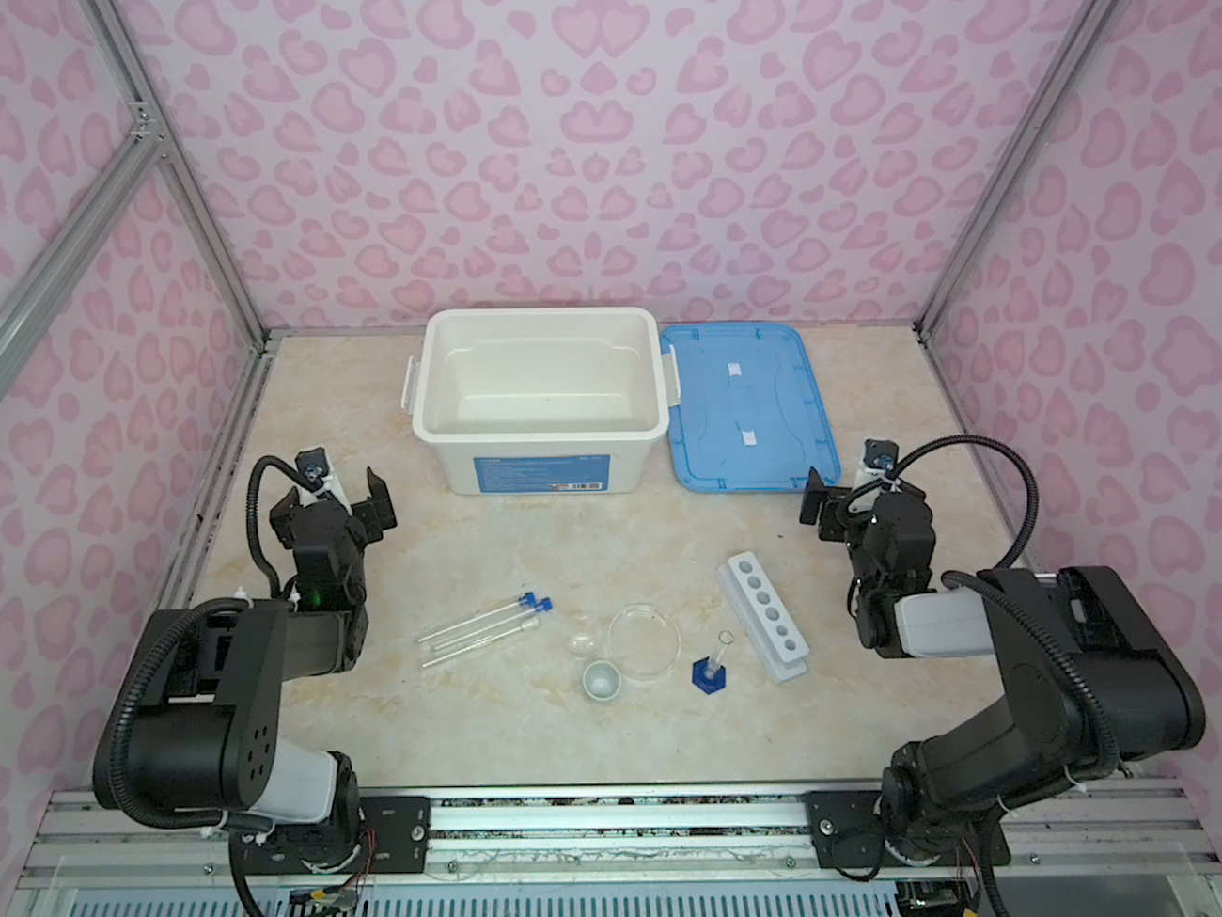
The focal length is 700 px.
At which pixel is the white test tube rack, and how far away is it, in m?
(775, 640), 0.839 m
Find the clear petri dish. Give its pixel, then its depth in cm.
(644, 640), 88.8 cm
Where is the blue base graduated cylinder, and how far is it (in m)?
(709, 675), 0.850 m
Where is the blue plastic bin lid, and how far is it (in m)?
(748, 390), 1.136 m
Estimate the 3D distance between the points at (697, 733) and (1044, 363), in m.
0.705
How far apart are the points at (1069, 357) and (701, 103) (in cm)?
60.7
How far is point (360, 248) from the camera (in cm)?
113.2
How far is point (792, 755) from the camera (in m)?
0.806
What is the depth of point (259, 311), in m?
1.231
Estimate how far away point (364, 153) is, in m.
1.010
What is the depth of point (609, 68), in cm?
93.1
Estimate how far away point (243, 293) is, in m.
1.185
